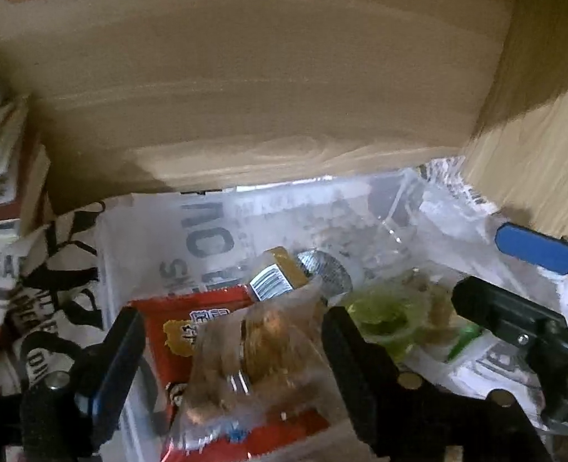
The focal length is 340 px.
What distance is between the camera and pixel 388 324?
0.637 feet

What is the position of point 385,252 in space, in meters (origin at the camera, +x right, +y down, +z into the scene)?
(0.098, 0.021, 0.316)

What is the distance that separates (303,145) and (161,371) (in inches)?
9.65

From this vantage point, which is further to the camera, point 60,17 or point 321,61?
point 321,61

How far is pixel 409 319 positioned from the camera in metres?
0.19

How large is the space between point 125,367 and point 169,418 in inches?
2.88

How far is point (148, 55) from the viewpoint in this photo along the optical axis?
20.8 centimetres

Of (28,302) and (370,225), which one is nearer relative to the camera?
(28,302)

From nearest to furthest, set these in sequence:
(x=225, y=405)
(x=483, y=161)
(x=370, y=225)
(x=225, y=405) < (x=370, y=225) < (x=483, y=161)

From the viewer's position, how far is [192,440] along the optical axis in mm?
135

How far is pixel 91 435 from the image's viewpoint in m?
0.06

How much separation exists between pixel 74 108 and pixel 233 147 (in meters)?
0.14

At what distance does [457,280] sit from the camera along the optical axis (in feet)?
0.69

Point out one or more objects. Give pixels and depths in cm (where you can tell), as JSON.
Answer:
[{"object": "red snack packet", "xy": [190, 328], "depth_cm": 19.0}, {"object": "clear plastic bin", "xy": [179, 222]}]

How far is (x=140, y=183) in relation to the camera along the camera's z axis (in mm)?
280

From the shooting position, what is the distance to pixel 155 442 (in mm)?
115

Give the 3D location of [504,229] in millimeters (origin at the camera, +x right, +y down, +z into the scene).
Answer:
(135, 0, 176)

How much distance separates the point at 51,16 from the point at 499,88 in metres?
0.49
